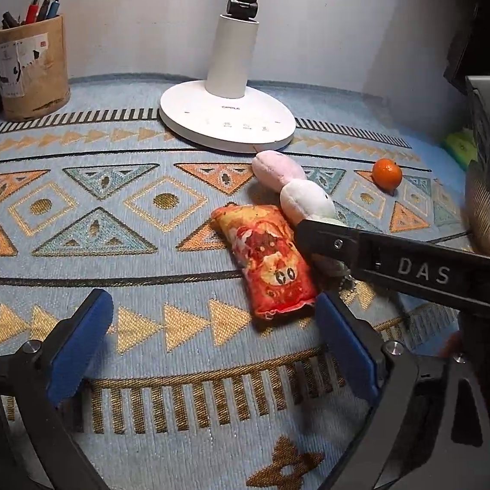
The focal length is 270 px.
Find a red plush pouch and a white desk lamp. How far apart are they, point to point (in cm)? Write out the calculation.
Red plush pouch: at (258, 232), depth: about 16.1 cm
White desk lamp: at (220, 114), depth: about 26.8 cm
Difference in the image plane: about 12.2 cm
Depth difference = 26.8 - 16.1 = 10.7 cm
Total distance = sqrt(difference in the image plane^2 + depth difference^2) = sqrt(12.2^2 + 10.7^2) = 16.2 cm
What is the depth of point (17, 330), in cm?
11.4
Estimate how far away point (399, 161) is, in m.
0.33
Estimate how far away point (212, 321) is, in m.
0.14
